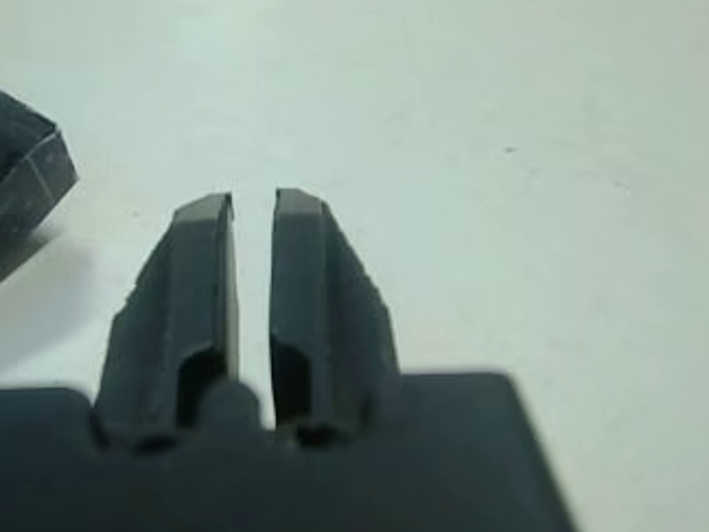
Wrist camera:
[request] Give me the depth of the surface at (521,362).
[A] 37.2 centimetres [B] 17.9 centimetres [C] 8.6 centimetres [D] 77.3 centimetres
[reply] B
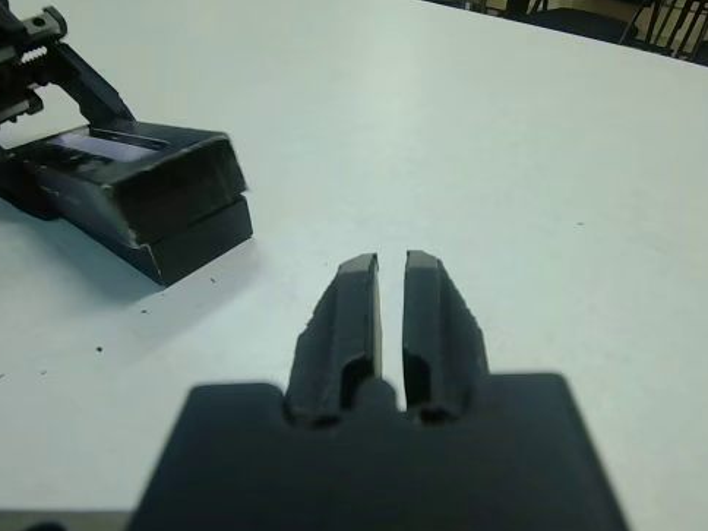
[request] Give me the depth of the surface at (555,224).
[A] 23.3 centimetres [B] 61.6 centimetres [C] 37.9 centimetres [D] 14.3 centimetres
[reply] A
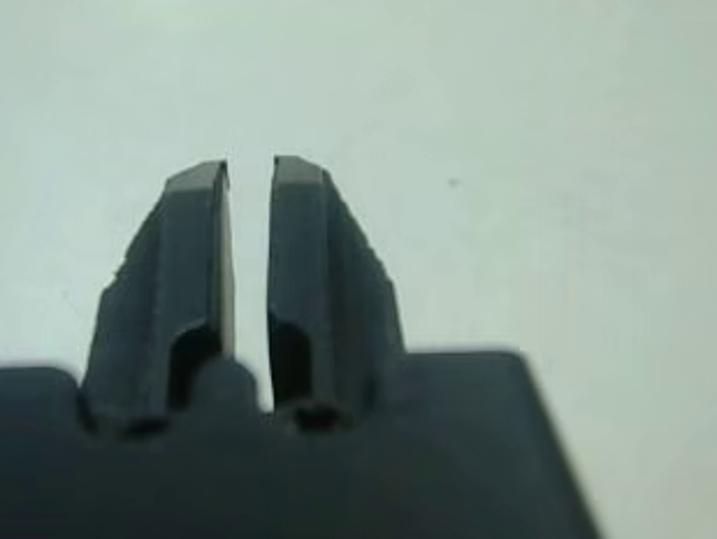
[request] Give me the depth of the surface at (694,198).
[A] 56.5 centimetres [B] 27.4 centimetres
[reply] B
